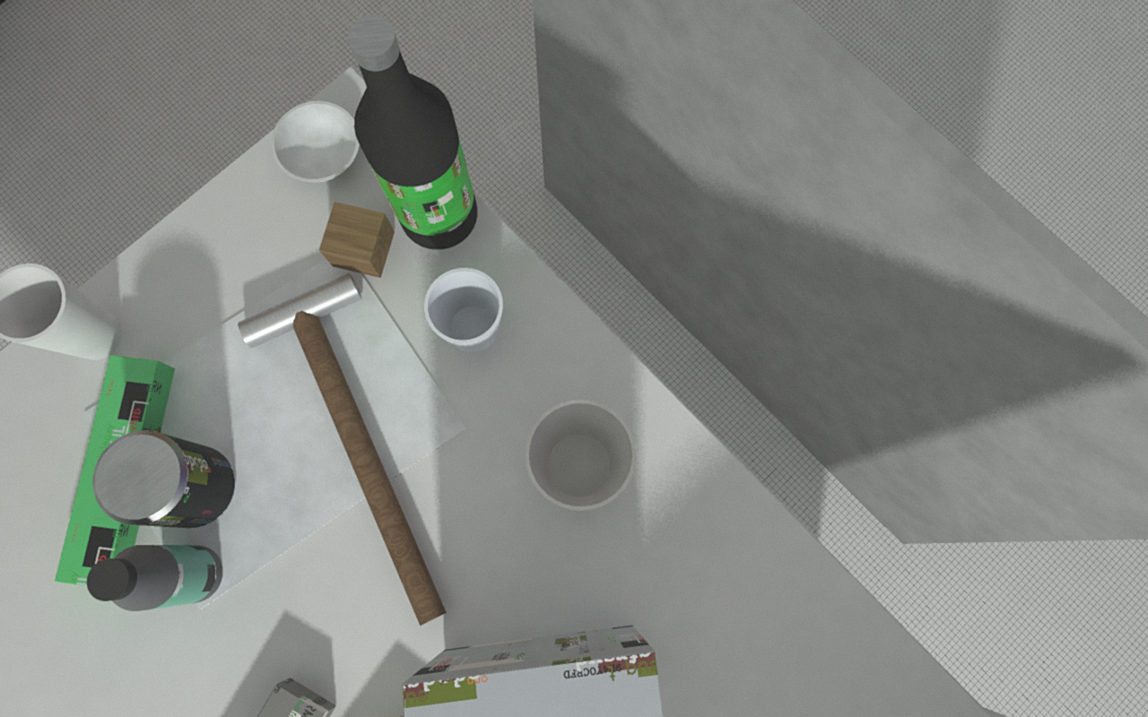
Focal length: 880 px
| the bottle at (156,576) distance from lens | 0.664m |
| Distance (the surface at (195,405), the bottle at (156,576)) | 0.193m |
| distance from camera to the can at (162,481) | 0.687m |
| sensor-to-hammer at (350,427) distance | 0.782m |
